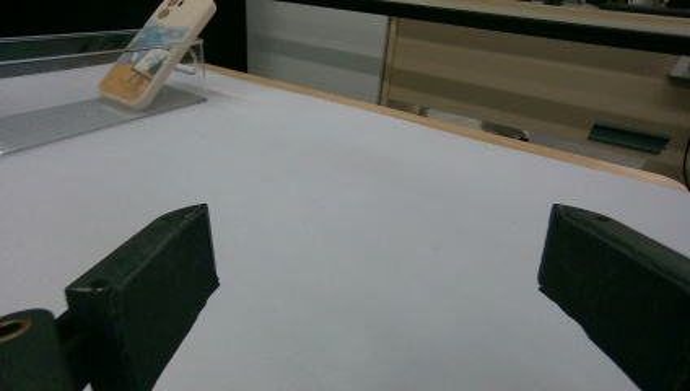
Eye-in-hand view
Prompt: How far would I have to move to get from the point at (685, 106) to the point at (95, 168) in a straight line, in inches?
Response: Around 59.8 in, point to point.

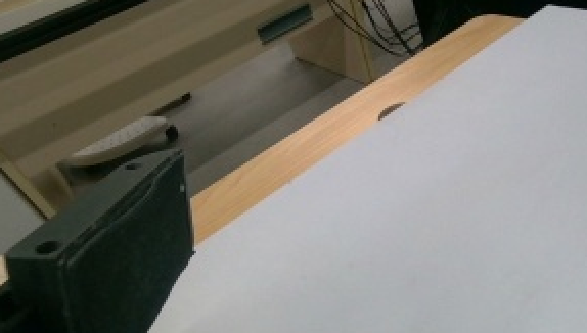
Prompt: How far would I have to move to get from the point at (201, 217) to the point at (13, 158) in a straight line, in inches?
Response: Around 41.5 in, point to point.

